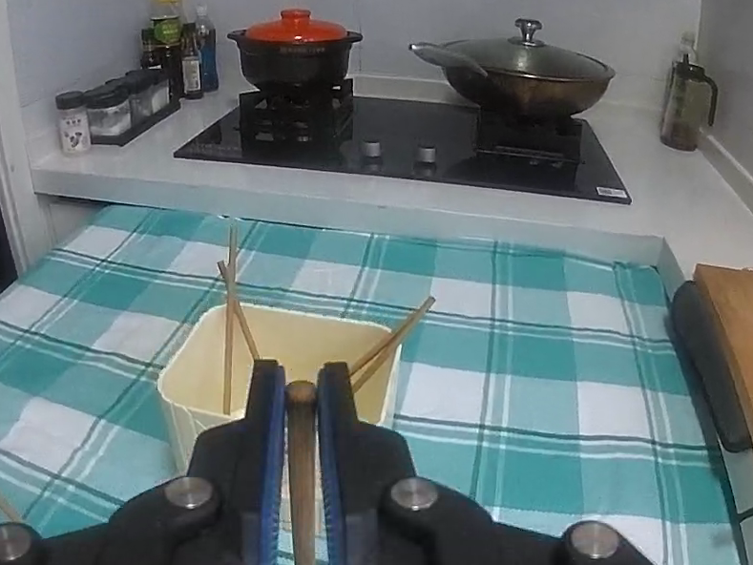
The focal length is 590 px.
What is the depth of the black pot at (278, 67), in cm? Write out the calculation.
Physical size ≈ 19.9 cm
Opposite edges: (240, 61), (348, 62)
Size in pixels = √((348 − 240)² + (62 − 61)²) = 108 px
Depth = focal length × physical size ÷ size in pixels = 590 × 19.9 ÷ 108 = 108.7 cm
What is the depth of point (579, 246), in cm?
75.1
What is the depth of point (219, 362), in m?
0.474
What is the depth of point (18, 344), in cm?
62.6
